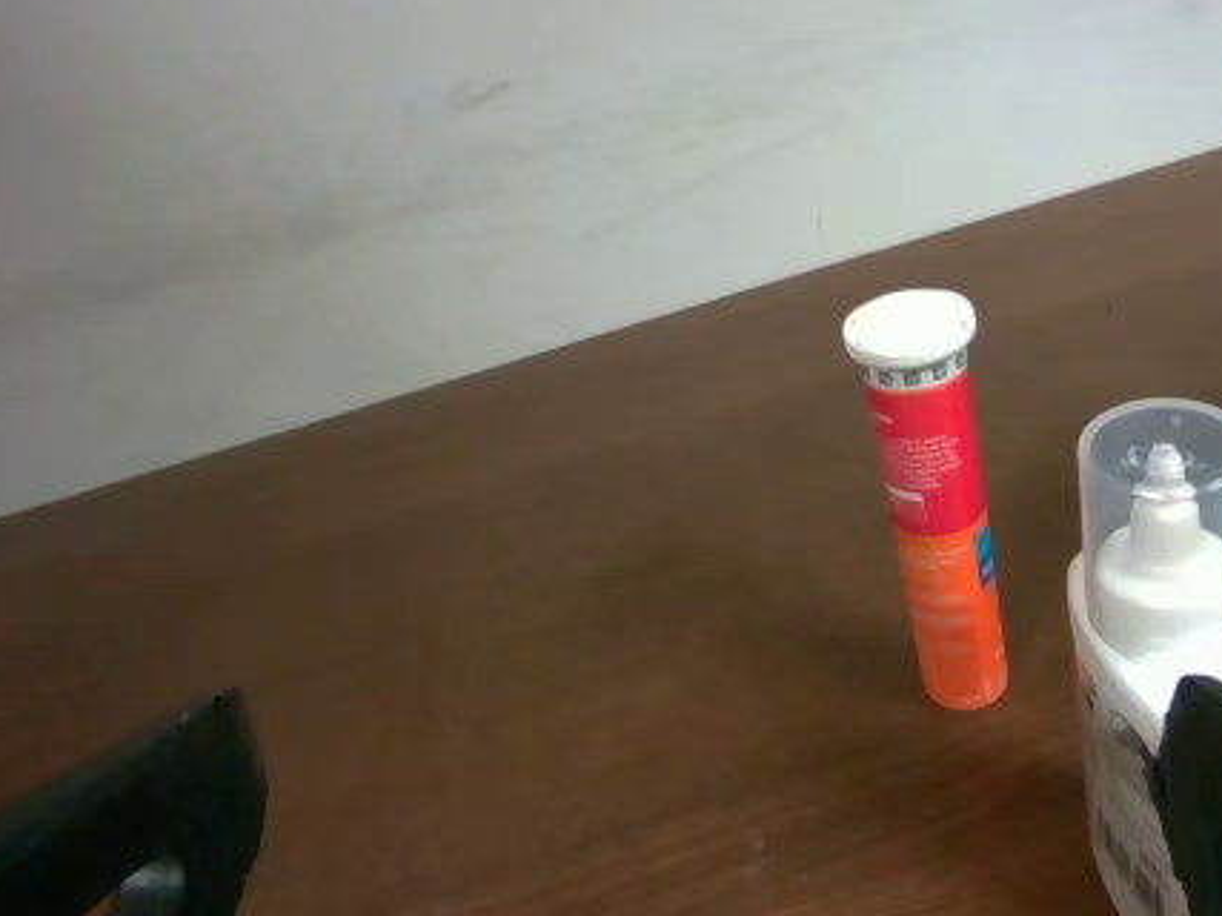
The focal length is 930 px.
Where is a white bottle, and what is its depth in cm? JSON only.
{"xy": [1163, 628], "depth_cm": 18.0}
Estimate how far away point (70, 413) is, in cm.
59.6
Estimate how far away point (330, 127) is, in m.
0.547
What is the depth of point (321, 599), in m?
0.450
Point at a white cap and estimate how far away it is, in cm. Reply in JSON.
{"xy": [908, 327], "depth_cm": 24.0}
